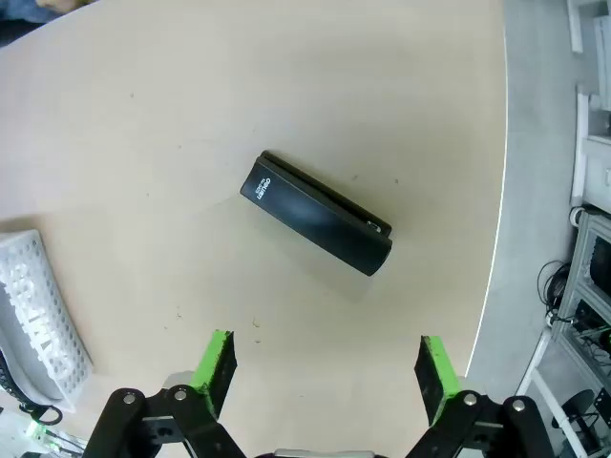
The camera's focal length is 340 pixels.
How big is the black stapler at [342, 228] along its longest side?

110 mm

